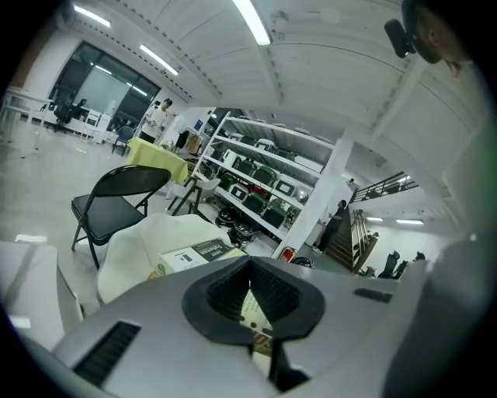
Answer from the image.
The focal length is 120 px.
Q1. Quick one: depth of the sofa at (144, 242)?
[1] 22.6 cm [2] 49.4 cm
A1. 2

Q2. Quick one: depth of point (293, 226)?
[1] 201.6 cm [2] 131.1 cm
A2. 2

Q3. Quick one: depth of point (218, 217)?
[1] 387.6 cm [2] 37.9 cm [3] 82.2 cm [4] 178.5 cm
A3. 4

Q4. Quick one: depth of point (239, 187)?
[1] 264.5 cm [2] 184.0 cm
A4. 2

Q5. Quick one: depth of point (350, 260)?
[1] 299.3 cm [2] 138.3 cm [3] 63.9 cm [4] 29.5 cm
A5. 1

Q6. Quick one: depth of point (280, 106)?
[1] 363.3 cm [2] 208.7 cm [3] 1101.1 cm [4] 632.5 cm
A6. 2

